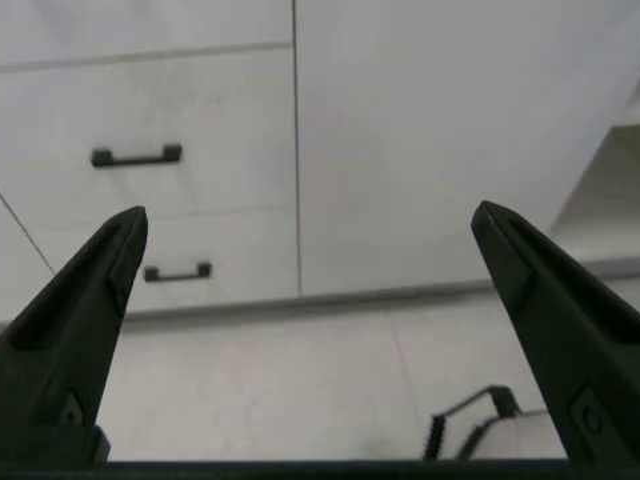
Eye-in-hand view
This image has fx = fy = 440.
Comparing the drawer fronts at pixel 144,160 and point 335,210, the smaller distance from the camera belongs to the drawer fronts at pixel 144,160.
Of the two, point 587,382 and point 239,211, the farther is point 239,211.
Looking through the camera, point 350,439 is about 66.9 centimeters away.
Between point 612,399 and point 139,116, the one that lies farther from the camera is point 139,116.
The distance between the camera and point 154,268 comes out to 63.0 centimeters.
